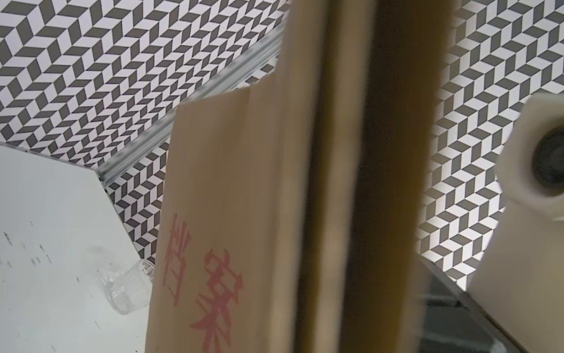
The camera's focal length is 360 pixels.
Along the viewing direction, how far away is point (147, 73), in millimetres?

658 mm

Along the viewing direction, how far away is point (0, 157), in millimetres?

527 mm

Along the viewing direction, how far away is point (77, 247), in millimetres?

573 mm

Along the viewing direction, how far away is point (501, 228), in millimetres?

155 mm

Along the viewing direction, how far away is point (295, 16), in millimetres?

71 mm

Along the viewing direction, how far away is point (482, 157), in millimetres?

738 mm

